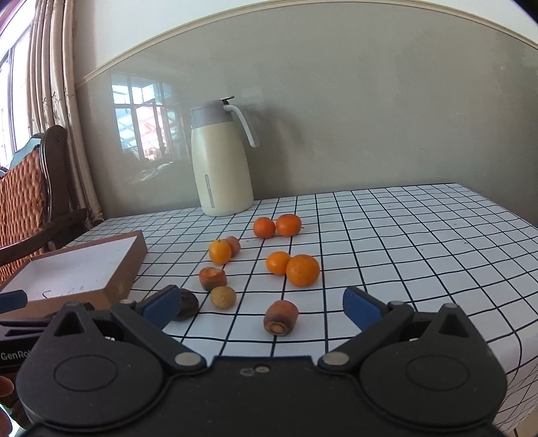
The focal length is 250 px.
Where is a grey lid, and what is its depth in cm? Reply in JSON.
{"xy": [210, 116], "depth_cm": 52.0}
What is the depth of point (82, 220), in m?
0.744
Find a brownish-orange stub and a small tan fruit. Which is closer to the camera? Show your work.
Brownish-orange stub: pixel (280, 317), depth ≈ 21.5 cm
Small tan fruit: pixel (222, 297), depth ≈ 26.6 cm
Depths: 21.5 < 26.6
Closer to the camera: brownish-orange stub
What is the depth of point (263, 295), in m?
0.290
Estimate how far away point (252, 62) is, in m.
0.574
